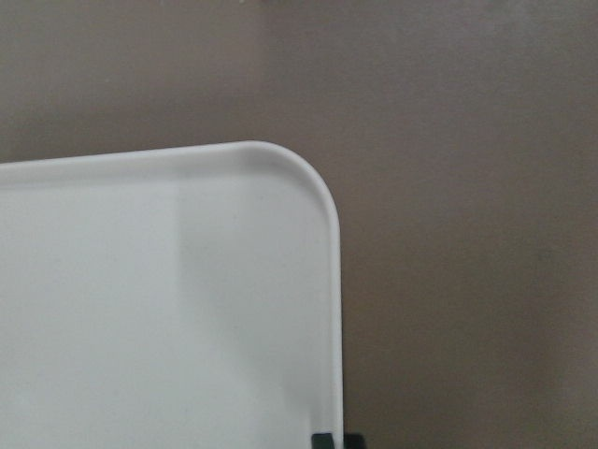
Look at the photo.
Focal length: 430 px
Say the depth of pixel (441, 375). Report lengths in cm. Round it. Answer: 21 centimetres
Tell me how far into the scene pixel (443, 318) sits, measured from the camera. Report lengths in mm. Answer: 212 millimetres
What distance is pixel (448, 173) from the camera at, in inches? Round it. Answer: 8 inches
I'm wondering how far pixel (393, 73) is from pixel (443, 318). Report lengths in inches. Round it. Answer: 5 inches
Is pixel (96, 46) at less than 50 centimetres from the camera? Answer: Yes
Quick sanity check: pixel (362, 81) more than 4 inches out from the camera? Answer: Yes
